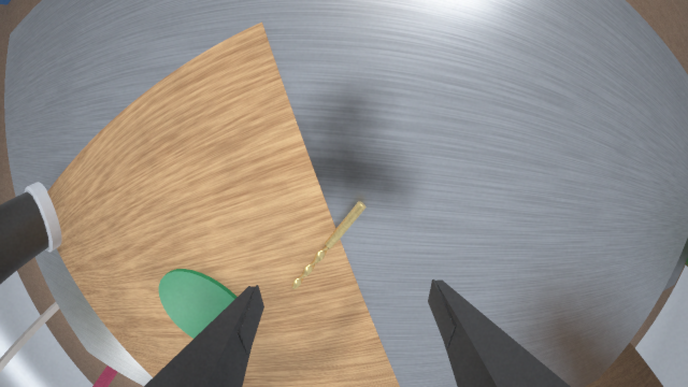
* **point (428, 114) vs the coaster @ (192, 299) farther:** The coaster @ (192, 299).
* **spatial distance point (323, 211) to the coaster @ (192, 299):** 0.141 m.
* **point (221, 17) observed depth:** 0.116 m.
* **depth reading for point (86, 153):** 0.143 m.
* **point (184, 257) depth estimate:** 0.169 m.
